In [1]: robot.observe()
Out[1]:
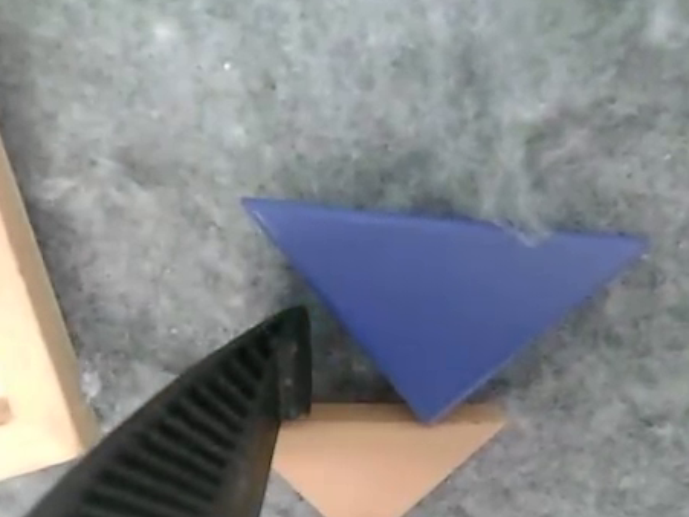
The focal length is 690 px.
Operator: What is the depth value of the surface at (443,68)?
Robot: about 11.3 centimeters
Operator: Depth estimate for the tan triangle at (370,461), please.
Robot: about 12.0 centimeters
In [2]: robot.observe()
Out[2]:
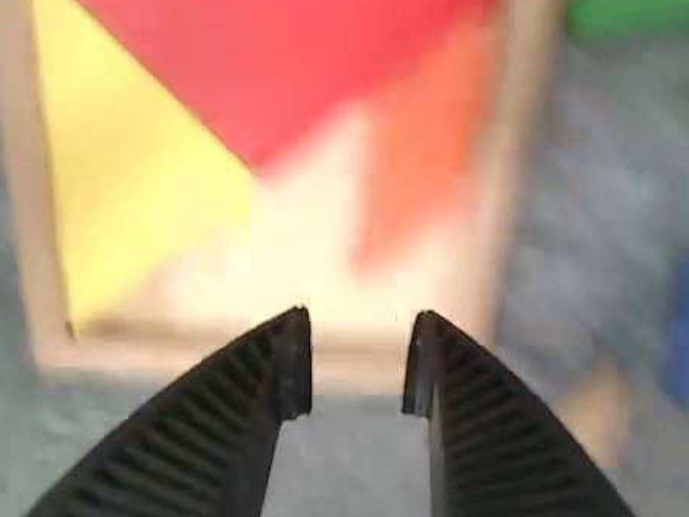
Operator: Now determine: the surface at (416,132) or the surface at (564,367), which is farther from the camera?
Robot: the surface at (564,367)
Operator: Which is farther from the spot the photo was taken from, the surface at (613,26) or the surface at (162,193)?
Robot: the surface at (162,193)
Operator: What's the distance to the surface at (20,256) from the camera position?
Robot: about 17.4 centimeters
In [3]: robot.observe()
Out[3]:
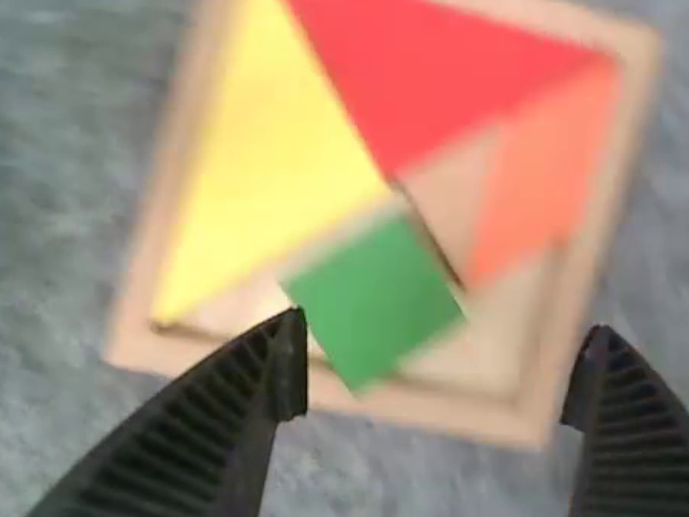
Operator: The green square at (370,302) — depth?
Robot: about 18.2 centimeters
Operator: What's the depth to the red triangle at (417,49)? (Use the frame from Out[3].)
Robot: about 17.1 centimeters
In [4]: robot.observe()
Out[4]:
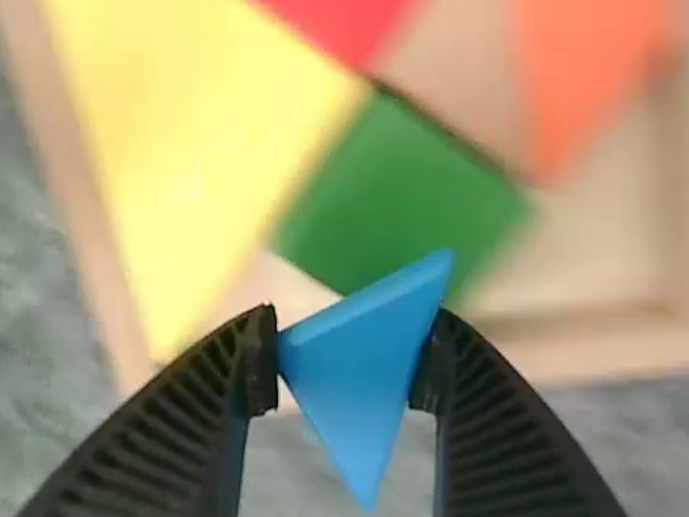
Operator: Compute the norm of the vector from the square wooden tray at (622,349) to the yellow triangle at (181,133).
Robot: about 10.2 centimeters
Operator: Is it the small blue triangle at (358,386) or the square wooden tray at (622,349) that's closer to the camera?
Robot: the small blue triangle
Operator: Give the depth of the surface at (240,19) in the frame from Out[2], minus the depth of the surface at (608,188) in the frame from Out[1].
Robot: 2.5 centimeters
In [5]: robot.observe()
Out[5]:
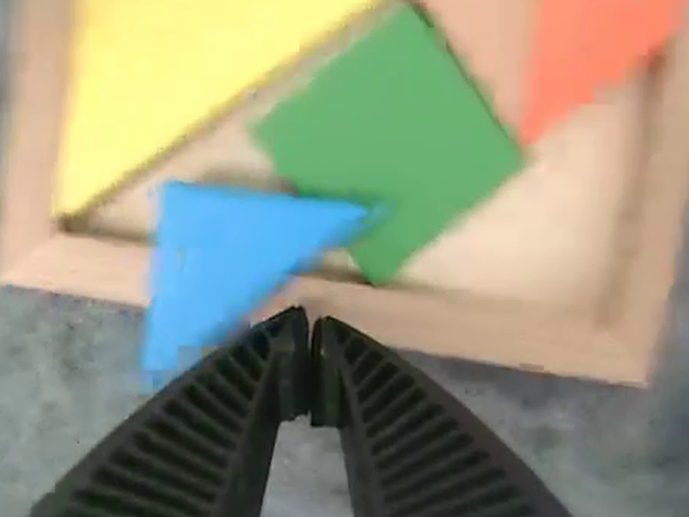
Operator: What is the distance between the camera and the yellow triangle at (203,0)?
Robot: about 12.0 centimeters
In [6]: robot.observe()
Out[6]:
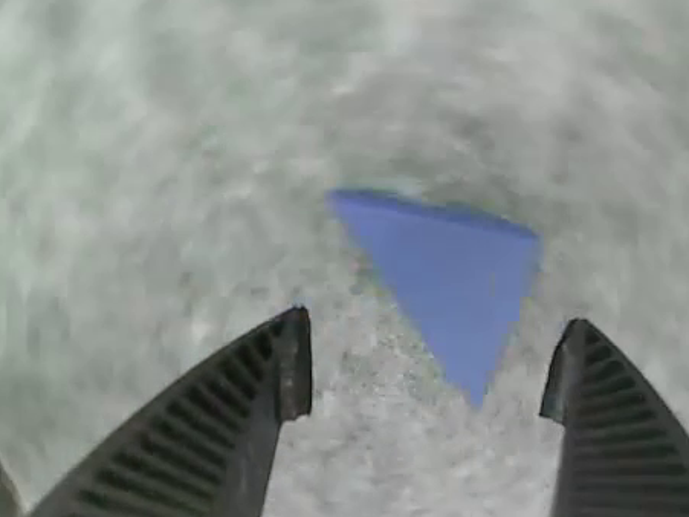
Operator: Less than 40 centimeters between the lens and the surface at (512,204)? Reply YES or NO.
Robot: YES
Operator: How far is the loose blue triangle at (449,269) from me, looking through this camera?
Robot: about 16.2 centimeters
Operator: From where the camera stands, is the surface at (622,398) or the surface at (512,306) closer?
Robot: the surface at (622,398)
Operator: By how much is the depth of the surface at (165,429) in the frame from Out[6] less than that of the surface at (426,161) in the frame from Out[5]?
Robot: 2.9 centimeters
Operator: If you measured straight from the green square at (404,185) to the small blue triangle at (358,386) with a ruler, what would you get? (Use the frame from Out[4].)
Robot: about 3.9 centimeters
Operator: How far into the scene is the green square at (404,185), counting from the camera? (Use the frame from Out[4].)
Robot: about 13.2 centimeters
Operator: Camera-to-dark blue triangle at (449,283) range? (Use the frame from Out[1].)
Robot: about 11.2 centimeters
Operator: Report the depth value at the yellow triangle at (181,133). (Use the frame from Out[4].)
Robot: about 13.3 centimeters
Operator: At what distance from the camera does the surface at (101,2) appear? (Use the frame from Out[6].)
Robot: about 13.7 centimeters
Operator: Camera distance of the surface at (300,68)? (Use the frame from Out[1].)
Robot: about 11.3 centimeters
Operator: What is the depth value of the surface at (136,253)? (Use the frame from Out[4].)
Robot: about 14.3 centimeters
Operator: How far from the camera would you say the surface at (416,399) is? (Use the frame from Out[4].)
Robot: about 12.1 centimeters
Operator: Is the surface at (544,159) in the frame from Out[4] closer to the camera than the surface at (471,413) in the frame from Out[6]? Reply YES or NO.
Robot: YES
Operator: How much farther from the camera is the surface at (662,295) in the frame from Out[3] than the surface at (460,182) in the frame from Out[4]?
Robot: 5.7 centimeters
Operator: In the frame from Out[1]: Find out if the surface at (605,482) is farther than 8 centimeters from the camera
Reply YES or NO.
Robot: YES
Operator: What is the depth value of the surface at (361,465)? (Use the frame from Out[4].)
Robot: about 12.9 centimeters
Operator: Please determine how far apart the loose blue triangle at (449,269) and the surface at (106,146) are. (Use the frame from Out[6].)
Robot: about 8.2 centimeters
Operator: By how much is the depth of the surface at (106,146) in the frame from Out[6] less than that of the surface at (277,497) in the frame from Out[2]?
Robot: 6.7 centimeters
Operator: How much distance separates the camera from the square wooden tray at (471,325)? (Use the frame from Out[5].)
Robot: about 13.3 centimeters
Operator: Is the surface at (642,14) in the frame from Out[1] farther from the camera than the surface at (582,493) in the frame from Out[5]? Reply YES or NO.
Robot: NO
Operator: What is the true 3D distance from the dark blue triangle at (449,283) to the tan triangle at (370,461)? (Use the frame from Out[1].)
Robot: about 3.4 centimeters
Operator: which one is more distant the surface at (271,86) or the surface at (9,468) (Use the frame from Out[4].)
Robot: the surface at (9,468)
